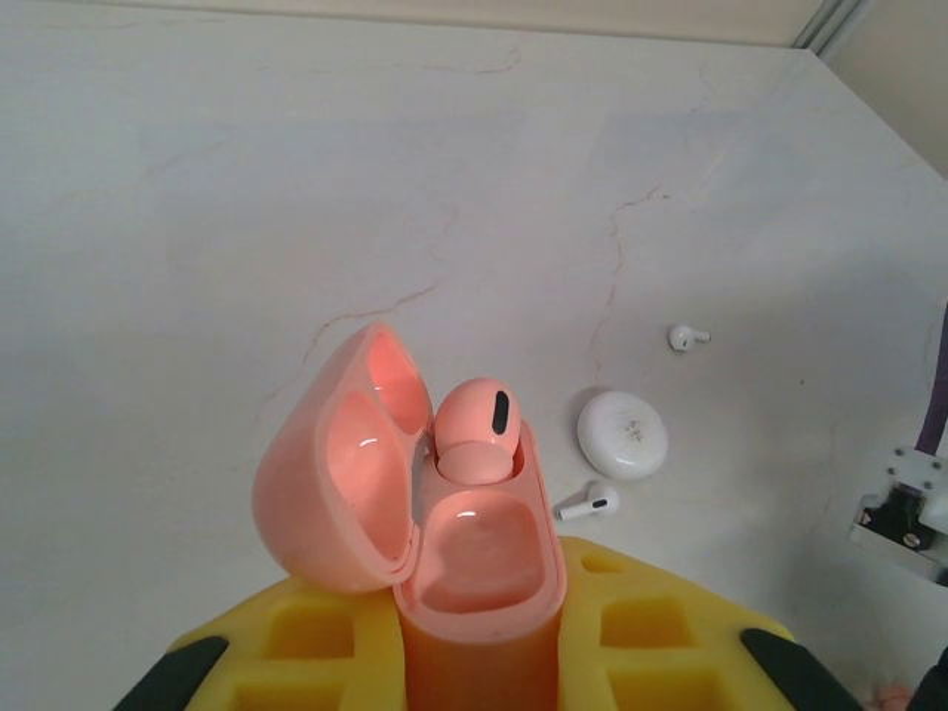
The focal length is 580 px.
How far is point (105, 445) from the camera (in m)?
0.24
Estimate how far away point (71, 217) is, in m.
0.30
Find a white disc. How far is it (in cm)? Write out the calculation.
Position in the image: (624, 437)
Endpoints: (578, 435), (667, 435)
Size in pixels = 667 - 578 = 89 px
True size ≈ 4.8 cm
Distance = focal length × true size / size in pixels = 580 × 4.8 / 89 = 31.3 cm
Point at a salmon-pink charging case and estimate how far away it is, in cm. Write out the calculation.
Position in the image: (476, 571)
Endpoints: (289, 416), (562, 602)
Size in pixels = √((562 - 289)² + (602 - 416)²) = 330 px
True size ≈ 4.0 cm
Distance = focal length × true size / size in pixels = 580 × 4.0 / 330 = 7.0 cm
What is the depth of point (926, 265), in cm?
51.9
